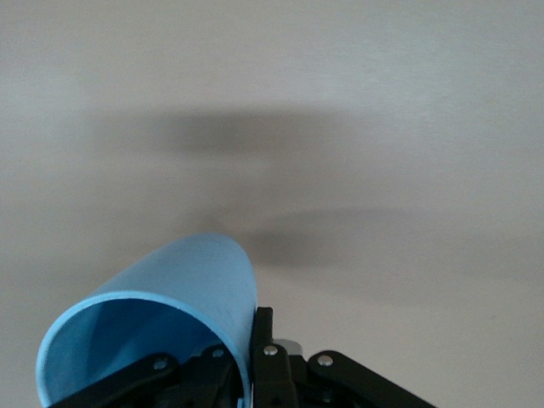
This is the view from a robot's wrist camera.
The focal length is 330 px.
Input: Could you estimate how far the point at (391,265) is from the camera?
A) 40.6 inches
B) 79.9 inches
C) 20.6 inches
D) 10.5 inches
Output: D
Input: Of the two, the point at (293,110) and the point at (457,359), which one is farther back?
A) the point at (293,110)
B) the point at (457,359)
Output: B
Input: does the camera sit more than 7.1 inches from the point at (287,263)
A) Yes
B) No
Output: A
